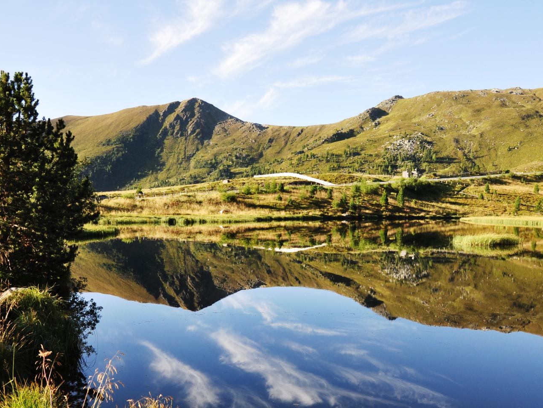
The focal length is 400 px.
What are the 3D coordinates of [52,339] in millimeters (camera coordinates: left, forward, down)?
(7036, 13002, 4350)

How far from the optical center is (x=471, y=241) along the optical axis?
1881 inches

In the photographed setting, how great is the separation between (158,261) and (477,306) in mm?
27727

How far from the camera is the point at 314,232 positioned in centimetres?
6430

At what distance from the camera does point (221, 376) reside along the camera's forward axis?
1367 centimetres

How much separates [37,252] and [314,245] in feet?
110

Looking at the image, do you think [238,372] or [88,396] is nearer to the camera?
[88,396]

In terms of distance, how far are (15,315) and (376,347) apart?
13.8 meters

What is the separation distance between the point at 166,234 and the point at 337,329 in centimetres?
4630

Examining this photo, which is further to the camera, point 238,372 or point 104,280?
point 104,280

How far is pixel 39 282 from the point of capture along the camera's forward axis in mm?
20705

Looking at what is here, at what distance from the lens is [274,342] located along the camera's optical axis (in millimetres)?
17453

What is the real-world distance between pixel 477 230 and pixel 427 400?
192ft

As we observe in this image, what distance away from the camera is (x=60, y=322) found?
14656mm

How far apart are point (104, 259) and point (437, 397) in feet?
113

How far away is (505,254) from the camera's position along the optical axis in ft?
137

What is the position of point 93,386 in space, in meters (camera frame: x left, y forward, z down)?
(5.39, 12.24, 5.53)

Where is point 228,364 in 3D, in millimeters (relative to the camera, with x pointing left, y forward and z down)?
(1585, 14858, 5933)

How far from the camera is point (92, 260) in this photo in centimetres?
3867

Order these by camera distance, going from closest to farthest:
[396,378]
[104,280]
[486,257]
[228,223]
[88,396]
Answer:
[88,396]
[396,378]
[104,280]
[486,257]
[228,223]

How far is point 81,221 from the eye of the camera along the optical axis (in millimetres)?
24164

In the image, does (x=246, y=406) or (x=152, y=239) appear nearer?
(x=246, y=406)

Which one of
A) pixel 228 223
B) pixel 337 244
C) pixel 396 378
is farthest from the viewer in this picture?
pixel 228 223
